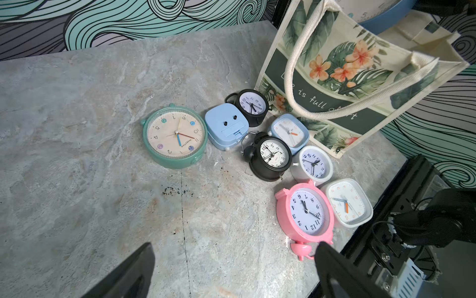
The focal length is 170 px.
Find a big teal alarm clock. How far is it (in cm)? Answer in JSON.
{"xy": [174, 130], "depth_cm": 34.5}
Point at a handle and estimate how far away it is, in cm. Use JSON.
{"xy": [425, 62], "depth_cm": 23.7}
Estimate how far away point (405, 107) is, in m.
0.312
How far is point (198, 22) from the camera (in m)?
0.566
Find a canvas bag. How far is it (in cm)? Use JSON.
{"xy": [361, 76], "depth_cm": 29.1}
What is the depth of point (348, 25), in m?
0.256
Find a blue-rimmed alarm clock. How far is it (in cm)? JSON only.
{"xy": [286, 128], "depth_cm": 41.9}
